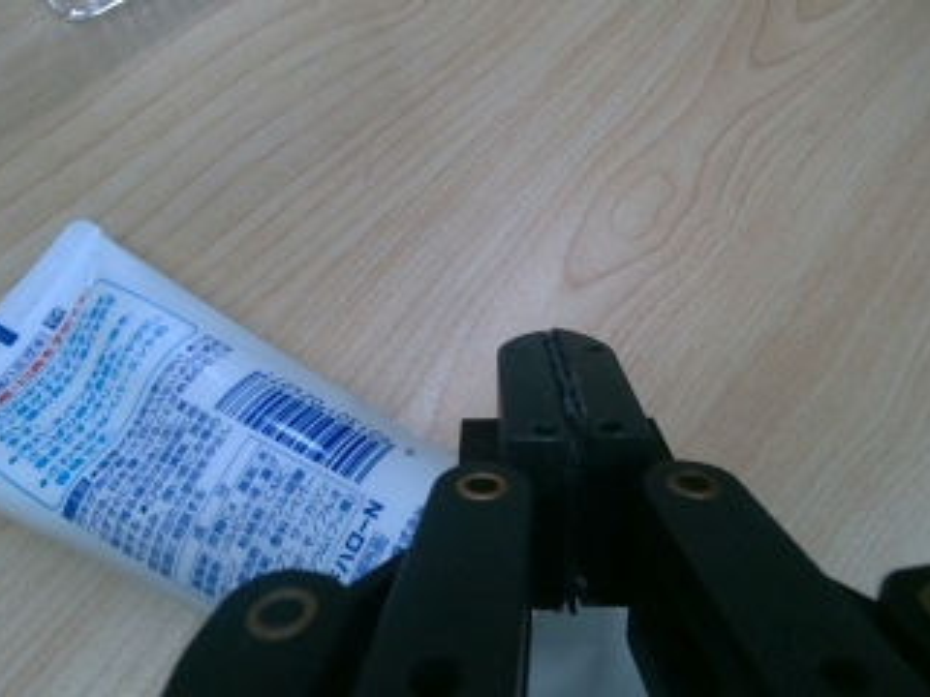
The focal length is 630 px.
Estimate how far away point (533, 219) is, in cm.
16.3
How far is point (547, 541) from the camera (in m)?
0.08
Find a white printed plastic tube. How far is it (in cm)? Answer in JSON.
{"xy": [111, 413], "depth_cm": 12.5}
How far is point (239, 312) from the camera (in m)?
0.15
